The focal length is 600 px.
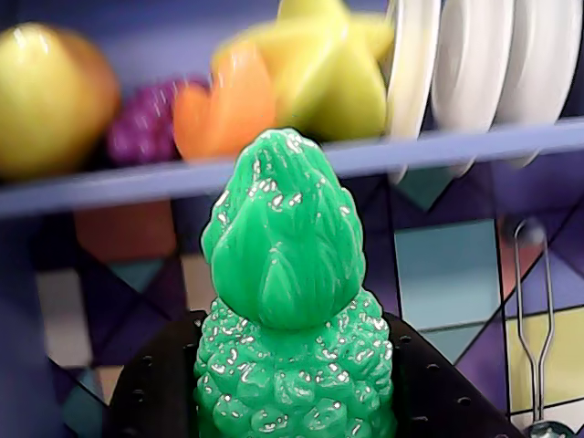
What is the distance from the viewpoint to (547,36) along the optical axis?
22.6cm

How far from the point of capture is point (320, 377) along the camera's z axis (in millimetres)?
105

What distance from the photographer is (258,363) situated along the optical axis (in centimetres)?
10.7

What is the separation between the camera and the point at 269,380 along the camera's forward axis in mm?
105

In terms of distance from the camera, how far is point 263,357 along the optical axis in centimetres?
10.7
